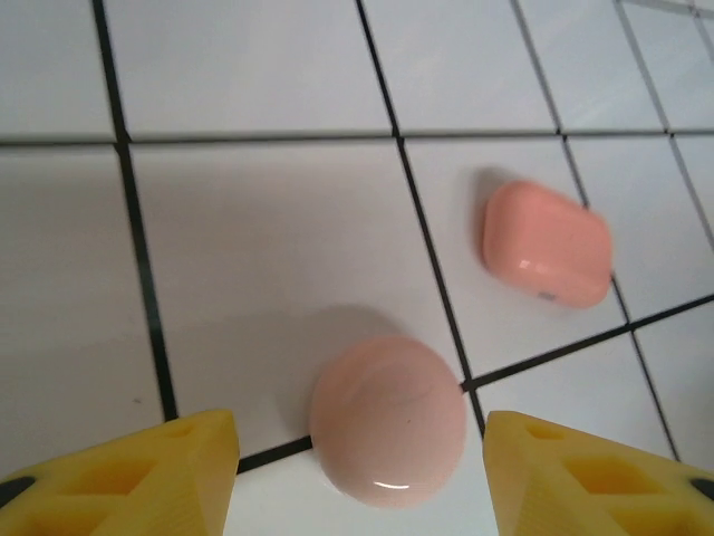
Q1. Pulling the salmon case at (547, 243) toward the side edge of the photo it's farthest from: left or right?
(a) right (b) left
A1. (b) left

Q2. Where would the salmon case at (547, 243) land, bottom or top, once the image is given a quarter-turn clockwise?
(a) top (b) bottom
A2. (b) bottom

